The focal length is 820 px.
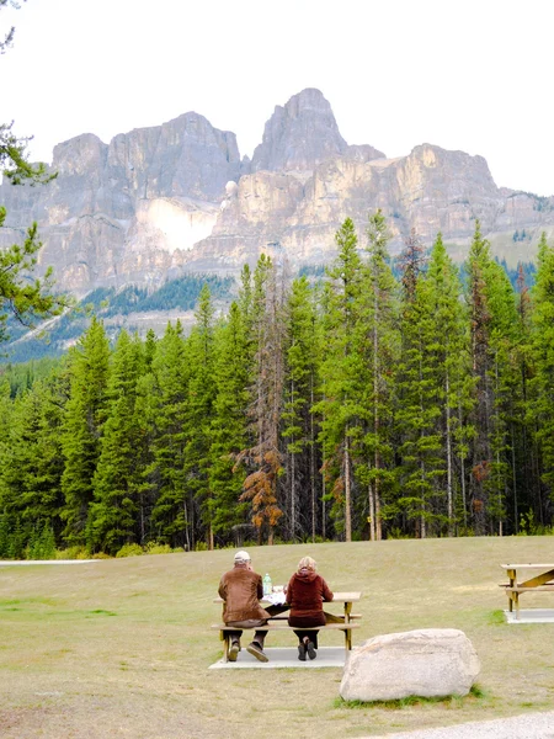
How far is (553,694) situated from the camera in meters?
8.60

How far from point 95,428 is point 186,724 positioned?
4446 centimetres

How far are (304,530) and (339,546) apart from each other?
68.4 ft

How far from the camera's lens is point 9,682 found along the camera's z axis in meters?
9.93

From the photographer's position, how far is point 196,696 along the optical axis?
30.6 ft

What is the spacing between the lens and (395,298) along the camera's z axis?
4497cm

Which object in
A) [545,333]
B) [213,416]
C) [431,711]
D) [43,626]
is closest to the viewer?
[431,711]

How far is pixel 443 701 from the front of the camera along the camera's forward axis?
8453mm

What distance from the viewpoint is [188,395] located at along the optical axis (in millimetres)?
48219

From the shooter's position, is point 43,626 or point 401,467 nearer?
point 43,626

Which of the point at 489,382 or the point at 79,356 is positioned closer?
the point at 489,382

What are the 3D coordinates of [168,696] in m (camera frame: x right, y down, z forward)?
(-1.23, 3.69, 9.24)

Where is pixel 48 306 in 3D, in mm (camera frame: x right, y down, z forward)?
(-3294, -915, 11820)

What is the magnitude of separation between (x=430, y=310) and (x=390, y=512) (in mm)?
9894

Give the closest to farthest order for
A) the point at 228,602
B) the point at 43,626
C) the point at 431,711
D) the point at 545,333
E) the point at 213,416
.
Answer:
1. the point at 431,711
2. the point at 228,602
3. the point at 43,626
4. the point at 545,333
5. the point at 213,416

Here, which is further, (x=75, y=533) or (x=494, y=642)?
(x=75, y=533)

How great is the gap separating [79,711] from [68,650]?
472cm

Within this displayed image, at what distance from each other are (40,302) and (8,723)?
5.93 metres

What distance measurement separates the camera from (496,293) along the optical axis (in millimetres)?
46562

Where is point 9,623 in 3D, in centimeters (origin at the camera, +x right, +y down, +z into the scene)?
(-552, 524, 1689)

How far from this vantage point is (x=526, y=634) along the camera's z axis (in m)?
12.7

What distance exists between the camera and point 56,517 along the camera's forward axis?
5556 cm

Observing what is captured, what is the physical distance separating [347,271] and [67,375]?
2768cm
